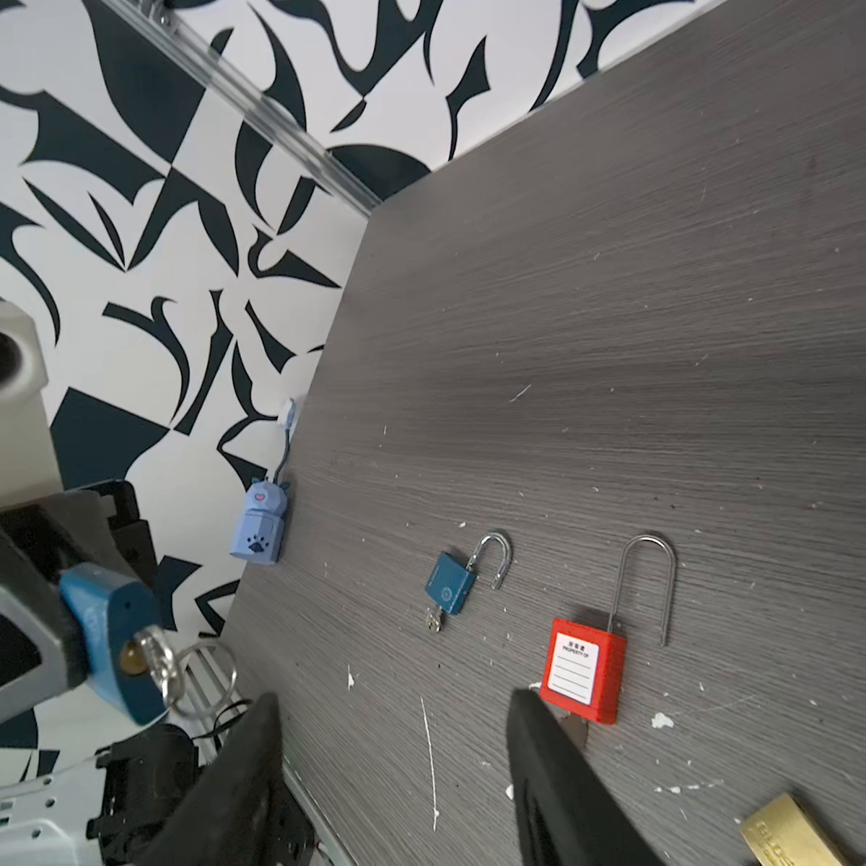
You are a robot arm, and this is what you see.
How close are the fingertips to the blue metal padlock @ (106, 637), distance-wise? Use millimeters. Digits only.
81
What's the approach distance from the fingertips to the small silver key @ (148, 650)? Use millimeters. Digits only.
33
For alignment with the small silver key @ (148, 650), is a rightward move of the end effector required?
Nope.
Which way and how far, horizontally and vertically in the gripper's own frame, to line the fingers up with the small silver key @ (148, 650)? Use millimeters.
left 66 / down 20
